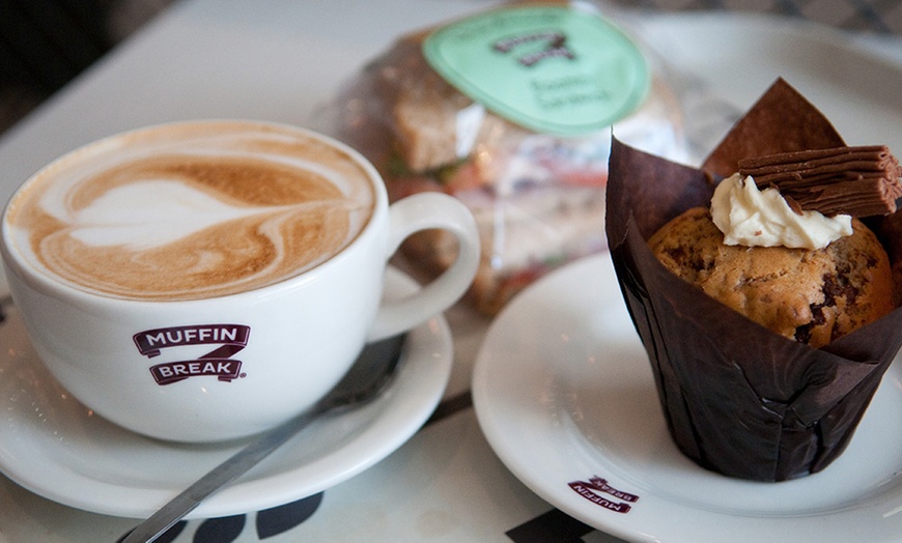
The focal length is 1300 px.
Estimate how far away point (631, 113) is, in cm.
46.1
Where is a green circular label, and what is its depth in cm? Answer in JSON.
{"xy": [543, 66], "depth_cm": 45.5}
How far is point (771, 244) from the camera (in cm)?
32.8
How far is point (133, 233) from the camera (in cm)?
34.4
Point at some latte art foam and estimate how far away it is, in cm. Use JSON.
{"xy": [190, 209], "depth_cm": 35.5}
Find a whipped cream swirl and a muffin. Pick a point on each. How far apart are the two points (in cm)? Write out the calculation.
Whipped cream swirl: at (770, 218), depth ≈ 32.7 cm
Muffin: at (783, 278), depth ≈ 32.5 cm
Offset across the image ≈ 1.5 cm
Depth offset = 32.7 - 32.5 = 0.2 cm
Total distance = √(offset across the image² + depth offset²) = √(1.5² + 0.2²) = 1.5 cm
